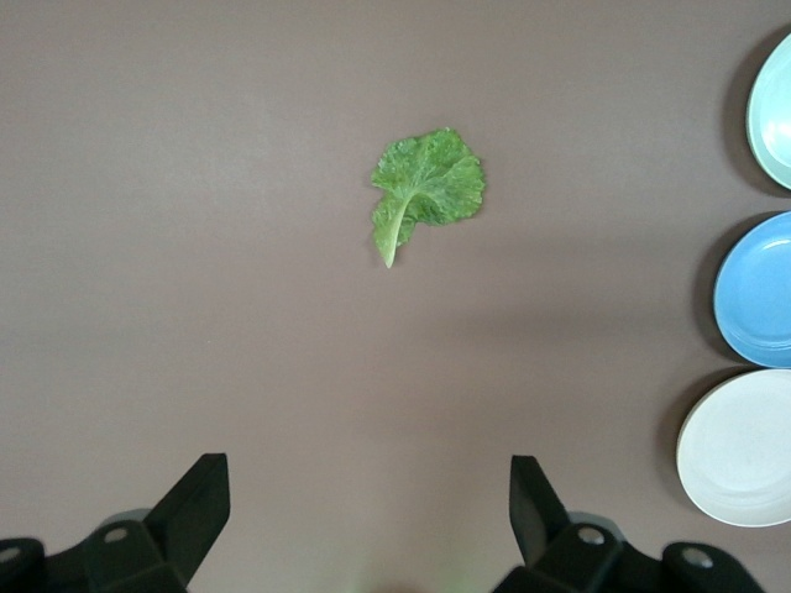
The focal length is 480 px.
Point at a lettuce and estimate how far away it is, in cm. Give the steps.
Position in the image: (429, 176)
Edge pixels: (372, 216), (473, 154)
Apparent span = √((473 - 372)² + (216 - 154)²) = 119 px
Real span ≈ 14.0 cm
Depth = focal length · real span / apparent span = 480 · 14.0 / 119 = 56.5 cm
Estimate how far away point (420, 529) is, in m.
0.676
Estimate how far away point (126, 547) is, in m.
0.104
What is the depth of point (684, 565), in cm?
9.5
